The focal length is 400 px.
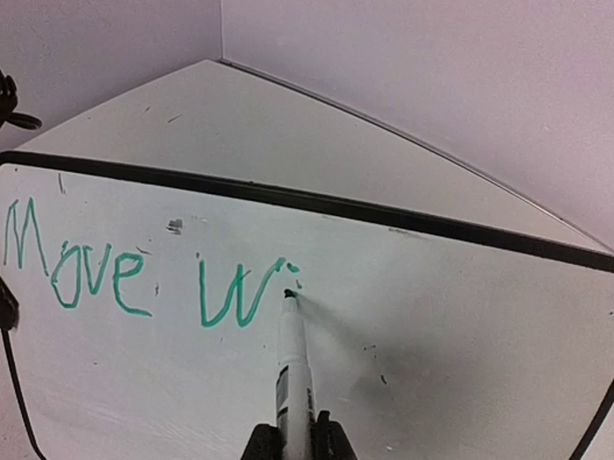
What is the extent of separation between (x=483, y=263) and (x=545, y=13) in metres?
0.421

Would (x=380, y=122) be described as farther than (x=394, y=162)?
Yes

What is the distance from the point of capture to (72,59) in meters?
0.537

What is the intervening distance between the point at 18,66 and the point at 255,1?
42.7 centimetres

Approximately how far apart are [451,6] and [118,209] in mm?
485

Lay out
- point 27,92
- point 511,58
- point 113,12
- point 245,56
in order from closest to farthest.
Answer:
point 511,58
point 27,92
point 113,12
point 245,56

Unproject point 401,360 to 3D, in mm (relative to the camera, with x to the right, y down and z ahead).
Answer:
(33, 45, 132)

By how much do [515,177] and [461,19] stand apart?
0.226 meters

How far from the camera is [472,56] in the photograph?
461mm

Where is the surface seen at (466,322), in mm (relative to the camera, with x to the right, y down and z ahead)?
(54, 31, 125)

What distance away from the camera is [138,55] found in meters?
0.641

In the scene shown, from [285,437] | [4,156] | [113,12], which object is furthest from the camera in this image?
[113,12]

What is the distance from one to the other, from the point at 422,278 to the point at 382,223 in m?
0.022

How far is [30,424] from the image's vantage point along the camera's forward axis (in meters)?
0.186

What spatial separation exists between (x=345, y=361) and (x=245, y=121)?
47.7cm

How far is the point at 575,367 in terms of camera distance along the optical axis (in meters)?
0.121

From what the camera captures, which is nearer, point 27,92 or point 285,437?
point 285,437

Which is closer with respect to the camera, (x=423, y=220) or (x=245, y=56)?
(x=423, y=220)

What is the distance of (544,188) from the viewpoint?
1.579 feet

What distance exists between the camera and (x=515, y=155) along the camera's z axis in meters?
0.490

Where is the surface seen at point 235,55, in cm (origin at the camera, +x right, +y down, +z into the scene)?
(-14.5, -36.2, 76.6)

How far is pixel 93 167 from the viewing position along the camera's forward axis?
0.456 feet

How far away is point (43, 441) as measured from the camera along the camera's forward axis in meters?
0.188
